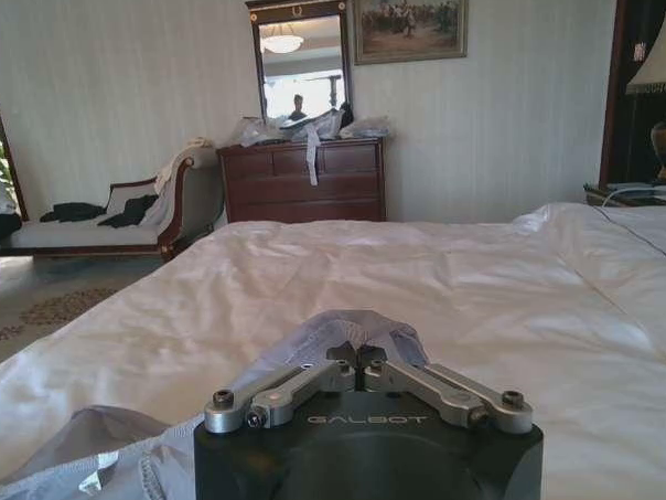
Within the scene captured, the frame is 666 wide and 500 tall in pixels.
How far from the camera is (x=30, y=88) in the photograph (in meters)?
3.655

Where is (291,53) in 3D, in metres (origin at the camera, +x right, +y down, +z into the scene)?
(-0.312, -1.481, 3.254)

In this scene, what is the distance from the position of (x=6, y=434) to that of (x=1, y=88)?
14.169 feet

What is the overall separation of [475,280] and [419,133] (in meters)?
2.599

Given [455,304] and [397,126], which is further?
[397,126]

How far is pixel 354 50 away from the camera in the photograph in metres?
3.219

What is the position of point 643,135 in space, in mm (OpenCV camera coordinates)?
(2143, -793, 2966)

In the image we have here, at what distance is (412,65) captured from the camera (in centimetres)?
320.9

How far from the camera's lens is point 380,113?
3.334 metres

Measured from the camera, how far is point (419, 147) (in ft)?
11.032

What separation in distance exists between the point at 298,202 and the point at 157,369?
251.0 cm

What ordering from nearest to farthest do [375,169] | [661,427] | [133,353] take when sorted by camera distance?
[661,427] → [133,353] → [375,169]

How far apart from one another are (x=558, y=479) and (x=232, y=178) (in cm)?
296.7

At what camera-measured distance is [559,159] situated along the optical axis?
324.4cm

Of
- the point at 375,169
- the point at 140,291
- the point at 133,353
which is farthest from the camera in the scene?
the point at 375,169

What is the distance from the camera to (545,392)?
528 millimetres

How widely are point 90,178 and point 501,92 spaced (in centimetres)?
348.7

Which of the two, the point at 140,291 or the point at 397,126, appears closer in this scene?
the point at 140,291

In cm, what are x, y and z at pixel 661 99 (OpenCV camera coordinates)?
(218.4, -100.0, 286.5)

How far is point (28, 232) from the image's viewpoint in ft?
10.631

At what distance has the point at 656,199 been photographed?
5.496ft

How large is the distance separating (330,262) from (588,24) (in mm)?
3009
